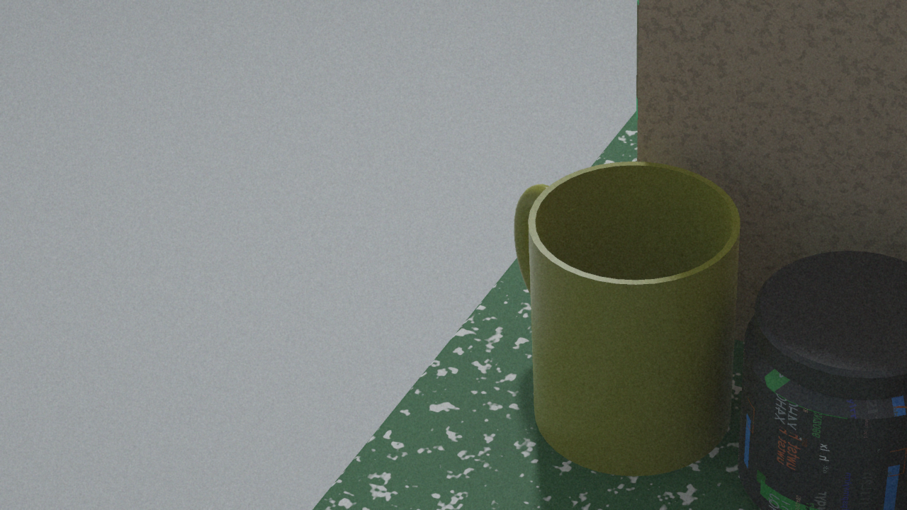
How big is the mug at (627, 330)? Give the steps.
Physical size ≈ 13.8 cm
Edge pixels: (627, 161), (627, 475)
Size in the image = 475 - 161 = 314 px
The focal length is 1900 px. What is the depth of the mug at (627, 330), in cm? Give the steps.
Distance from the camera = focal length × physical size / size in the image = 1900 × 13.8 / 314 = 83.5 cm
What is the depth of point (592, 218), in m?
0.85
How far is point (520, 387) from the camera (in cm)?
88.5
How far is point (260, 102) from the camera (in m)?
2.48
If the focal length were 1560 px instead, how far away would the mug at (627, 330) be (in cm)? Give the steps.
Distance from the camera = focal length × physical size / size in the image = 1560 × 13.8 / 314 = 68.6 cm
